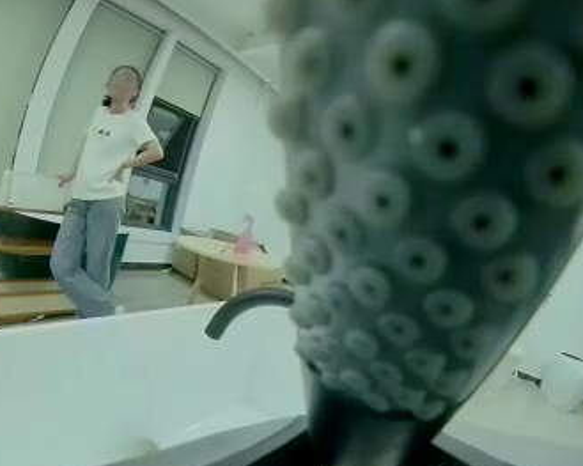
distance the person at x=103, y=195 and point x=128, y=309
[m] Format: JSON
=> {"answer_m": 1.04}
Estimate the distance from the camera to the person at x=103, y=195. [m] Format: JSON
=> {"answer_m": 1.37}
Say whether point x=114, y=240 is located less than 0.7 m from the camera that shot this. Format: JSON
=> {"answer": false}
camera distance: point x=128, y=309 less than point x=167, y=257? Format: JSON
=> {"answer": true}
